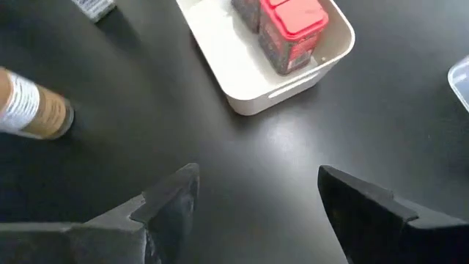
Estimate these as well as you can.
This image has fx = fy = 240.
If a hook dragged the white-lidded jar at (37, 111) horizontally until it lined up with the picture's centre, would it move right or left?
A. right
B. left
A
If only the left half of the picture were kept, would the white-lidded jar be cropped out?
A. no
B. yes
A
